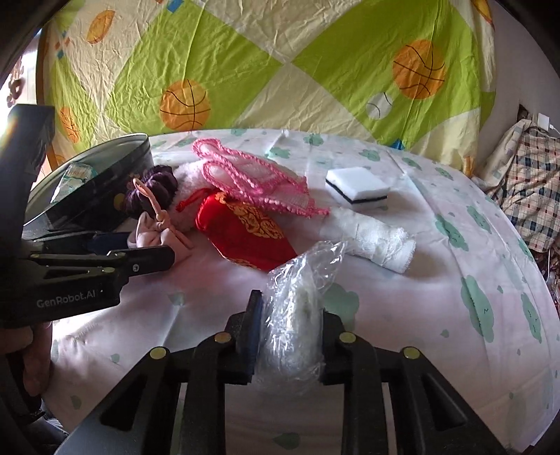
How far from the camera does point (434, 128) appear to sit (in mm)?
363

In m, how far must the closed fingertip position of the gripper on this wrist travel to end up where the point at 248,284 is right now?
0.03

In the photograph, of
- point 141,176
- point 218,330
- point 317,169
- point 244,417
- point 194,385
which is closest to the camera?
point 194,385

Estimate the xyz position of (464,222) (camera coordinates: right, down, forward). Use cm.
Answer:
(25.9, -2.6, 22.2)

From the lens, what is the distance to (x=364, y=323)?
127mm

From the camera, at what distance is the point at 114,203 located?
18.0cm

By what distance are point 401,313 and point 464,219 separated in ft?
0.72

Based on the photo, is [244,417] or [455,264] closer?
[244,417]

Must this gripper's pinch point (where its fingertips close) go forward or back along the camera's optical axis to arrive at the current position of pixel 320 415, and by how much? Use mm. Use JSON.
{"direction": "back", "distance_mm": 44}

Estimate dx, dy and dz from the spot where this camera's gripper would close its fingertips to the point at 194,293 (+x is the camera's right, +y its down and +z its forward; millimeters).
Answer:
(-64, 0, 12)

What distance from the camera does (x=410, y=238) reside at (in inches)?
5.82

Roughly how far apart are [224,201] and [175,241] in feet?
0.19

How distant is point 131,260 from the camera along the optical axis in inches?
4.37

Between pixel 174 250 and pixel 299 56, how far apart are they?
1.430ft

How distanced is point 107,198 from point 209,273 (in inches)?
5.79

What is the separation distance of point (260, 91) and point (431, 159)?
0.44m

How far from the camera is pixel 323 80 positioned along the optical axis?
0.36 metres

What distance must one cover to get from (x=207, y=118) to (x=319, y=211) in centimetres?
44.9

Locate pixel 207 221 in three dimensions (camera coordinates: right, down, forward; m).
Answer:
(-0.042, -0.011, 0.117)

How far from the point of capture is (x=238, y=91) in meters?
0.39

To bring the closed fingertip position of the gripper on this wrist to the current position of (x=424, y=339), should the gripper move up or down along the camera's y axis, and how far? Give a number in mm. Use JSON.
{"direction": "down", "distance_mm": 32}

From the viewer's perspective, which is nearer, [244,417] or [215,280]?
[244,417]

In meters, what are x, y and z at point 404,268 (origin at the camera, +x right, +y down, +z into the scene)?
(0.095, 0.022, 0.148)

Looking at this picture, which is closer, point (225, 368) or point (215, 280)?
point (225, 368)

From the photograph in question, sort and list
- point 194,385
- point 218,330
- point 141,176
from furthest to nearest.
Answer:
point 141,176 → point 218,330 → point 194,385

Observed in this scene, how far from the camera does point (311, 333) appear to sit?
72 mm

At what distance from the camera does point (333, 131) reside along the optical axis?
0.44m
